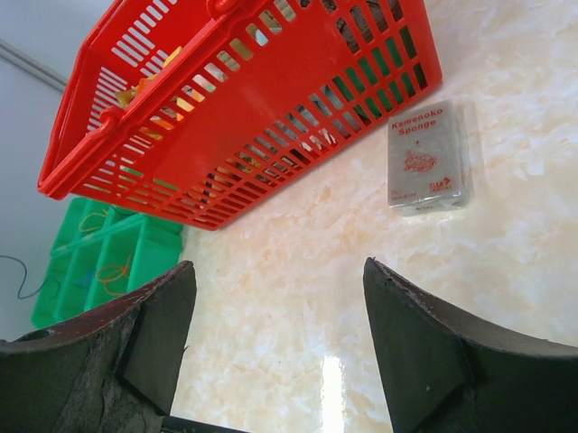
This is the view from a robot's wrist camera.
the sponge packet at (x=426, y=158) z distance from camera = 0.349 meters
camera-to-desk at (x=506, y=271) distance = 0.294 meters
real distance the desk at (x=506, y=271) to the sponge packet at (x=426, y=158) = 0.127 meters
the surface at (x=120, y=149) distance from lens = 0.361 meters
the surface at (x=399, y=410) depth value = 0.104 meters
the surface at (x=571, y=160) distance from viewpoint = 0.295 meters
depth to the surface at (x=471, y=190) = 0.336 meters
